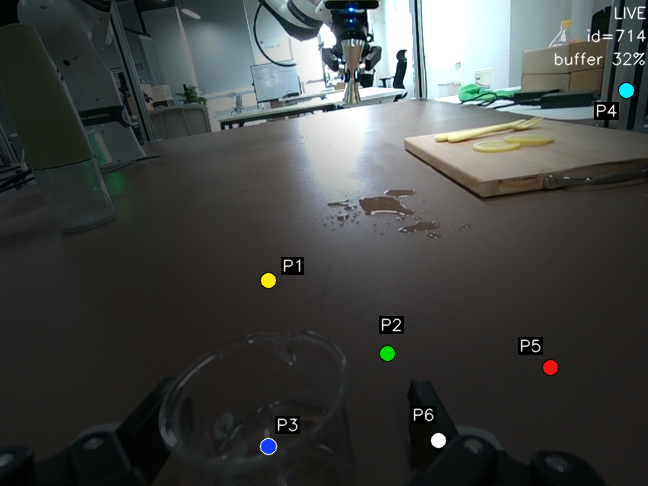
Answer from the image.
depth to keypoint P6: 11.4 centimetres
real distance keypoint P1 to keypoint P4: 54.6 centimetres
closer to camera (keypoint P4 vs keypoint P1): Keypoint P1
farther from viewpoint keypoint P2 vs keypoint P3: Keypoint P2
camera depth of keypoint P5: 16.9 centimetres
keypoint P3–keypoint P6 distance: 6.9 centimetres
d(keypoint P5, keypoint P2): 7.2 centimetres
